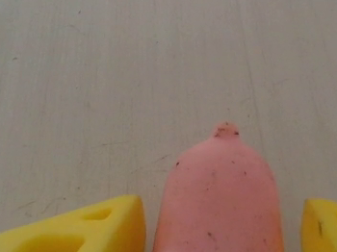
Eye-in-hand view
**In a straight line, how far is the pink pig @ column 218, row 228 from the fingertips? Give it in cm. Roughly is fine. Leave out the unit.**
2

